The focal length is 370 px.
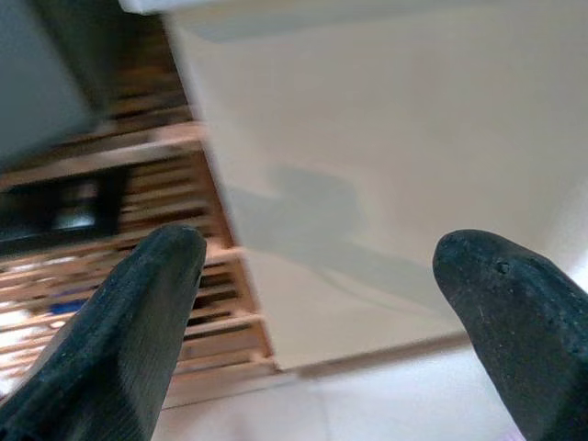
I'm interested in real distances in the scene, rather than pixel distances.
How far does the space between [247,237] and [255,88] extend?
0.190 meters

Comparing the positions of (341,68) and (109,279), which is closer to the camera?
(109,279)

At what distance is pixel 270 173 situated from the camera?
0.378 meters

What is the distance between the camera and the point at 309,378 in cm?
82.6

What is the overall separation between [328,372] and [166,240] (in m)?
0.827

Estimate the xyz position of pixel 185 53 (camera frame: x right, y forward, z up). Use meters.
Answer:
(-0.083, 0.283, 0.124)

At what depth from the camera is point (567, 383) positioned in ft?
0.198

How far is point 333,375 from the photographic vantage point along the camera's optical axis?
2.700 feet

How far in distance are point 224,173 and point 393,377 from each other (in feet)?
2.129

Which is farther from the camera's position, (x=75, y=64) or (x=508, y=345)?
(x=75, y=64)

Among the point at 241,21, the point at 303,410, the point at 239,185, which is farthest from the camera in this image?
the point at 303,410

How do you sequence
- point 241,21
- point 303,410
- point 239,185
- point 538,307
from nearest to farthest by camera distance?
point 538,307 < point 241,21 < point 239,185 < point 303,410

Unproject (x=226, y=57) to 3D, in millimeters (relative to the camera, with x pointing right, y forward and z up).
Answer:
(-52, 288, 123)

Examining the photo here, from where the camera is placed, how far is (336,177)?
1.295 ft

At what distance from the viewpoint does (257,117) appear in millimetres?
330

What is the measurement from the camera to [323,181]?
397 millimetres

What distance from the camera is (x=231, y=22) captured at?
0.270 metres

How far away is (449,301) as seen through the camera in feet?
0.319

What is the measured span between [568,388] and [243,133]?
1.022ft

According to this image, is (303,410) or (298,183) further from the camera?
(303,410)

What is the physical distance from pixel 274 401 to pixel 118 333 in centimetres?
83.8

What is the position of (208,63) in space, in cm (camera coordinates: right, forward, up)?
(-6.7, 29.0, 11.9)

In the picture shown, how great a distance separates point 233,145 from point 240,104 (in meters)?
0.043
